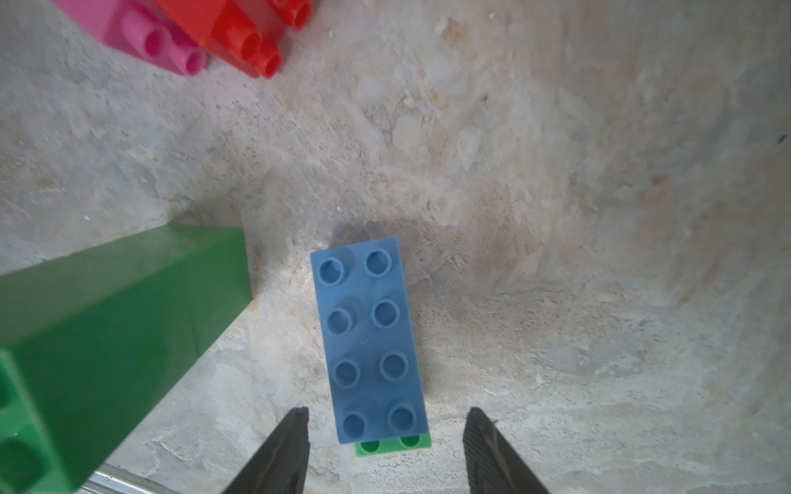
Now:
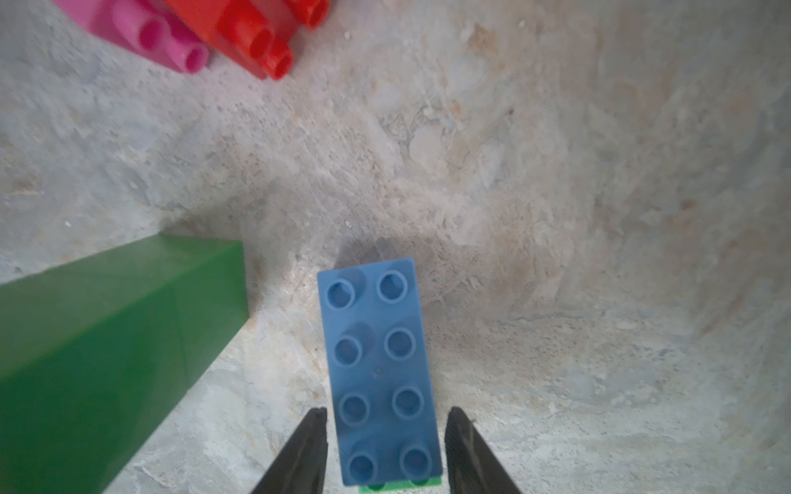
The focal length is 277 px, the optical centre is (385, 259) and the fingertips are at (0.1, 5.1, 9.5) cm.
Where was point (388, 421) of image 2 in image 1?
[376, 384]
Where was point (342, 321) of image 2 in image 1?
[334, 295]
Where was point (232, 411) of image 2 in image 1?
[240, 388]
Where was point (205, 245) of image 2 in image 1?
[209, 232]
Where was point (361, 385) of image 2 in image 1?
[352, 353]
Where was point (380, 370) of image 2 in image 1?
[368, 339]
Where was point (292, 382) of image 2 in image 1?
[294, 359]
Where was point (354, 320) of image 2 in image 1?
[344, 294]
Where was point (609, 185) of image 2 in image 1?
[581, 163]
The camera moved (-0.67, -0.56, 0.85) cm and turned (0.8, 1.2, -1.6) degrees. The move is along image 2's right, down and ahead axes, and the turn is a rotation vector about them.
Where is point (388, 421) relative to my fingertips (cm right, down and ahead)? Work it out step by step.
In image 1: (376, 384)
Lens distortion: small
Corrected for the turn = (376, 384) rotated by (-0.8, -1.2, 1.6) degrees = (367, 388)
Disparity in y = 388 - 421 = -33 px
Pixels from centre = 388 - 259 = 129 px
Depth = (focal length * move down - pixels from centre * move ahead) / disparity = (277 * (-0.56) - 129 * 0.85) / (-33) = (-155.12 - 109.65) / (-33) = -264.77 / (-33) = 8.0 cm
Right of the camera ~ 0.1 cm
Down from the camera ~ 4.4 cm
From the fingertips = (right, down, depth) - fingertips = (0.1, 4.4, 8.0) - (0.1, 5.1, 9.5) = (0.0, -0.7, -1.5) cm
Would the fingertips close on that exact spot? maybe
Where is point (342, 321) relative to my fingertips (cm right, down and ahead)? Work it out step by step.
In image 1: (334, 295)
Lens distortion: small
Corrected for the turn = (334, 295) rotated by (-0.8, -1.2, 1.6) degrees = (327, 298)
Disparity in y = 298 - 321 = -23 px
Pixels from centre = 298 - 259 = 39 px
Depth = (focal length * move down - pixels from centre * move ahead) / disparity = (277 * (-0.56) - 39 * 0.85) / (-23) = (-155.12 - 33.15) / (-23) = -188.27 / (-23) = 8.2 cm
Right of the camera = (x - centre x) * depth / focal length = (342 - 385) * 8.2 / 277 = -1.3 cm
Down from the camera = (y - centre y) * depth / focal length = (321 - 259) * 8.2 / 277 = 1.8 cm
From the fingertips = (right, down, depth) - fingertips = (-1.3, 1.8, 8.2) - (0.1, 5.1, 9.5) = (-1.4, -3.3, -1.3) cm
Would the fingertips close on that exact spot? no
